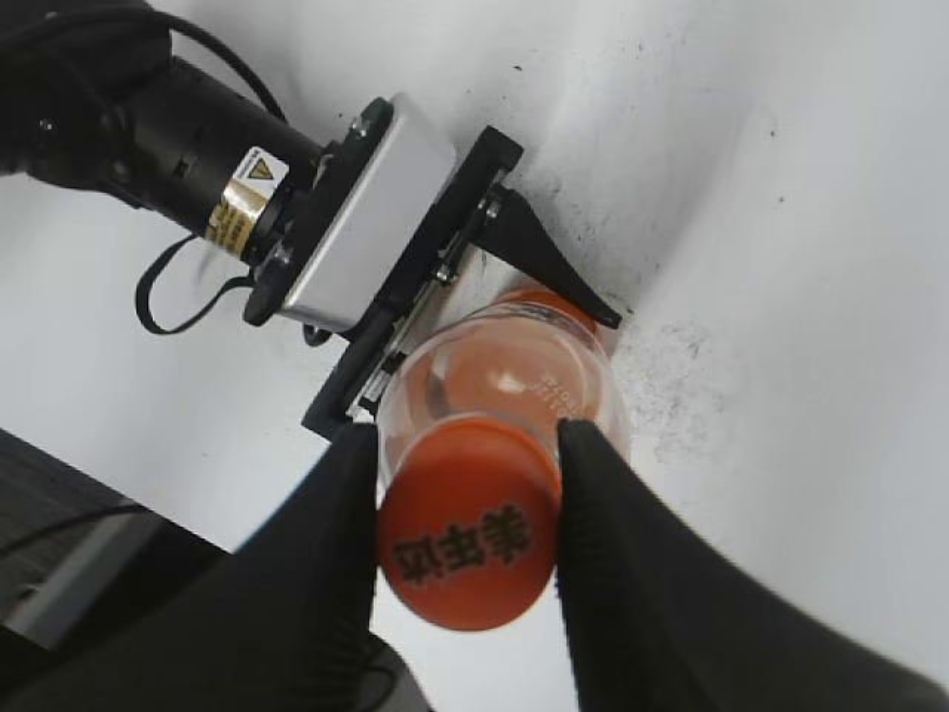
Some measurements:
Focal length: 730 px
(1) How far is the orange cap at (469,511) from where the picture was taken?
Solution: ~107 millimeters
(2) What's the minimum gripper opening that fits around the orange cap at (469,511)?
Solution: ~26 millimeters
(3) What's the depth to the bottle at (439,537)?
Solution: ~107 millimeters
